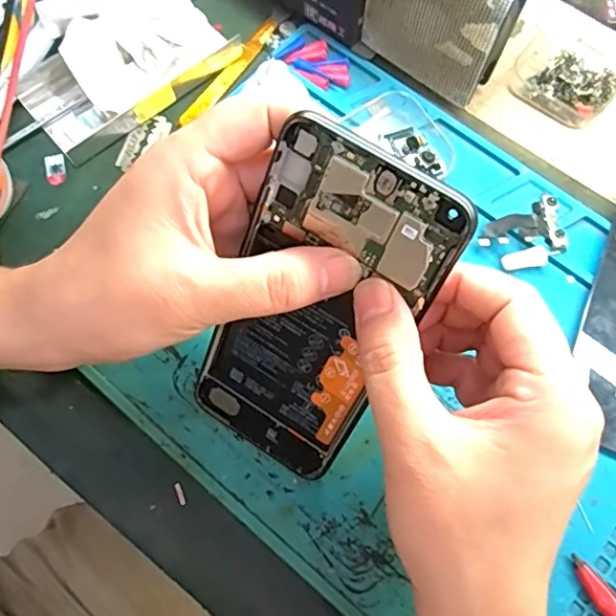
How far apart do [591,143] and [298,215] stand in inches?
9.21

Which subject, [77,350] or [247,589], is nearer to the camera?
[77,350]

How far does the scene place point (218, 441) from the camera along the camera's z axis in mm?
283

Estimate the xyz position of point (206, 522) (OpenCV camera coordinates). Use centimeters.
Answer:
(-4.8, 10.1, 27.3)

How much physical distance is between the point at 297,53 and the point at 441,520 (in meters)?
0.295

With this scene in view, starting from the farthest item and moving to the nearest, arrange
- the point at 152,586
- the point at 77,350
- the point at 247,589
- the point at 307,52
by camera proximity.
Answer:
the point at 152,586 > the point at 307,52 > the point at 247,589 > the point at 77,350

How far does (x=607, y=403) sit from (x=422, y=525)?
15.5 cm

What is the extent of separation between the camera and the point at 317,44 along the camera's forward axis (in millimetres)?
354

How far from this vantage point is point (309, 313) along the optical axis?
0.226 meters

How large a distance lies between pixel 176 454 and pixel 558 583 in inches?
7.44

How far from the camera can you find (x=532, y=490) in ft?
0.564

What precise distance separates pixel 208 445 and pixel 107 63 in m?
0.241

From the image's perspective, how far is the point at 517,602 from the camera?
0.579 feet

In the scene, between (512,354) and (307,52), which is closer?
(512,354)

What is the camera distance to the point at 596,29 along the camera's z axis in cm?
36.0

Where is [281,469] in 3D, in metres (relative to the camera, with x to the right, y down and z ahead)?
(-0.012, 0.078, 0.279)

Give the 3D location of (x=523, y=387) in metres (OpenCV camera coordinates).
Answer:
(0.070, 0.025, 0.180)

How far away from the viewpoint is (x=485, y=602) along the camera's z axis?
17.5cm

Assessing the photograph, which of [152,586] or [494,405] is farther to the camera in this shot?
[152,586]

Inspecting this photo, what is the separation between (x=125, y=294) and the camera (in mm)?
192

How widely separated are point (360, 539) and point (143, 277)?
0.534ft

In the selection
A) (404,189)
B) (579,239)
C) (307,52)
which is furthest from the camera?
(307,52)

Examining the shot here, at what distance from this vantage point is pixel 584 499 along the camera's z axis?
0.274 meters
